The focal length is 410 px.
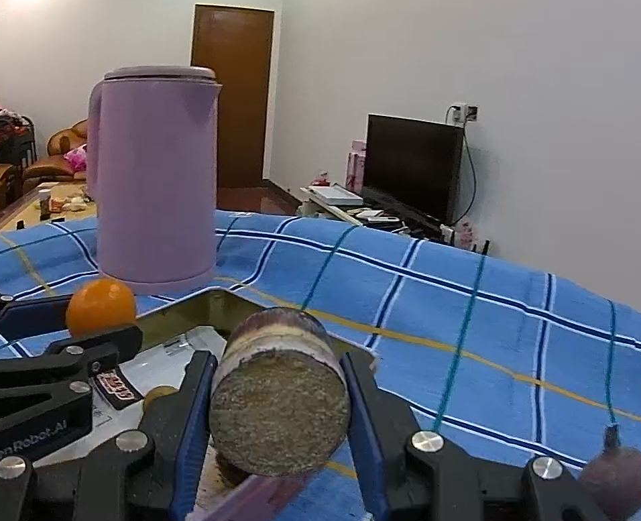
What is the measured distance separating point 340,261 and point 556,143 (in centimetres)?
134.6

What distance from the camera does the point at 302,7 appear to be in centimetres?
344.9

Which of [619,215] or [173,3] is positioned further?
[173,3]

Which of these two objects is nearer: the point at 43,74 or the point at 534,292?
the point at 534,292

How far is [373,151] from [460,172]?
23.77 inches

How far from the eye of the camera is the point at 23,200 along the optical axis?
1.76 meters

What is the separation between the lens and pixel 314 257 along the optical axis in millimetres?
445

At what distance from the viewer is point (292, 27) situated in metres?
3.71

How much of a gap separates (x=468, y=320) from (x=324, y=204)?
1956 mm

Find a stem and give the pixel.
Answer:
(614, 475)

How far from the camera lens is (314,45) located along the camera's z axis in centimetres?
329.0

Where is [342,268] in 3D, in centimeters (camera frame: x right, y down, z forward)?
(2.3, 0.8, 42.6)

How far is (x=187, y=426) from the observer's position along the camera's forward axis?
8.2 centimetres

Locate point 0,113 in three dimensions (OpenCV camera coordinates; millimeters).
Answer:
(-2937, -1386, 2792)

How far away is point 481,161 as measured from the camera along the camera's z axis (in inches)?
67.87

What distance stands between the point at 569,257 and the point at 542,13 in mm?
971

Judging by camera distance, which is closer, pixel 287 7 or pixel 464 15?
pixel 464 15

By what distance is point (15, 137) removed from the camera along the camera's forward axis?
289.2 cm
